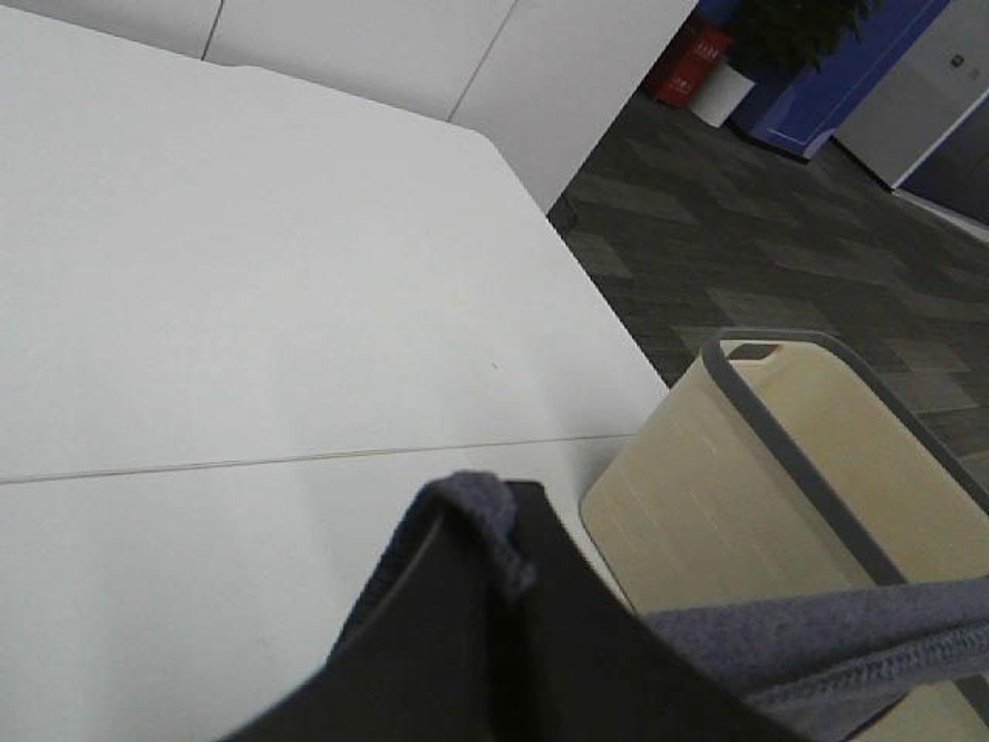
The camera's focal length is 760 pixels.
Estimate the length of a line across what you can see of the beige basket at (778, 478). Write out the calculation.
Real size ≈ 30.9 cm
Edges: (598, 480), (940, 443)
Apparent size = √((940 − 598)² + (480 − 443)²) = 344 px
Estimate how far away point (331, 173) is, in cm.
88.4
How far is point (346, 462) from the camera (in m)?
0.587
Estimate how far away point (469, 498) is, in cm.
10.7
